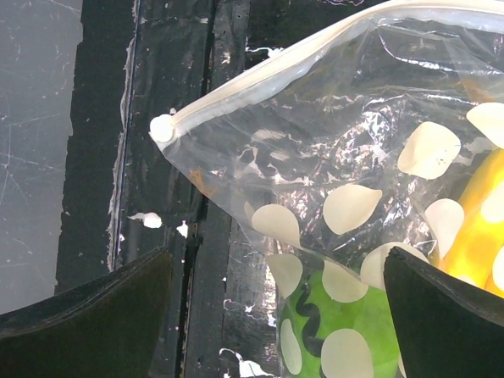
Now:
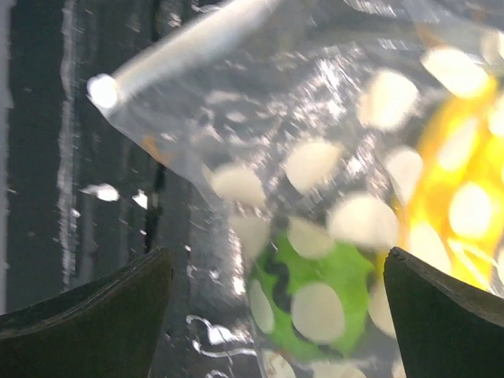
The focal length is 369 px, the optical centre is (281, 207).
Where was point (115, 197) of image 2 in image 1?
[159, 224]
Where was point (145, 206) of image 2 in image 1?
[185, 235]
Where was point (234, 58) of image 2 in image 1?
[281, 99]
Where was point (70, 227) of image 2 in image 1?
[116, 251]
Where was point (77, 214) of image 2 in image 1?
[122, 239]
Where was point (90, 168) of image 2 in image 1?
[138, 195]
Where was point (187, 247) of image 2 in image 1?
[224, 279]
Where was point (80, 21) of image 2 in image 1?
[138, 57]
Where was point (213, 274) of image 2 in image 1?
[247, 307]
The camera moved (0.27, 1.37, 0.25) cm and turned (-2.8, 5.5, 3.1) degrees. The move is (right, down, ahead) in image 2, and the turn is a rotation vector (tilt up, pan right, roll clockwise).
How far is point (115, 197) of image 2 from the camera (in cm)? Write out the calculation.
Match in image 1: (159, 224)
Lens distortion: small
With the camera's turn undone = (159, 224) rotated by (2.8, -5.5, -3.1) degrees = (119, 214)
Parallax in y = 214 - 197 = 17 px
Pixels from centre = 214 - 207 = 7 px
Depth = (focal length * move down - pixels from centre * move ahead) / parallax = (369 * 1.37 - 7 * 0.25) / 17 = (505.53 - 1.75) / 17 = 503.78 / 17 = 29.6 cm
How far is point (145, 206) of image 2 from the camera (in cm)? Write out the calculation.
Match in image 1: (185, 235)
Lens distortion: small
With the camera's turn undone = (185, 235) rotated by (2.8, -5.5, -3.1) degrees = (148, 224)
Parallax in y = 224 - 206 = 18 px
Pixels from centre = 224 - 207 = 17 px
Depth = (focal length * move down - pixels from centre * move ahead) / parallax = (369 * 1.37 - 17 * 0.25) / 18 = (505.53 - 4.25) / 18 = 501.28 / 18 = 27.8 cm
